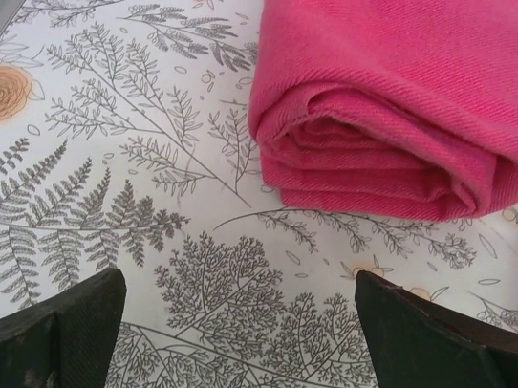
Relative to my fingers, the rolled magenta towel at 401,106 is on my right.
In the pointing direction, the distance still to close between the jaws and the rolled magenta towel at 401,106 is 1.3 inches.
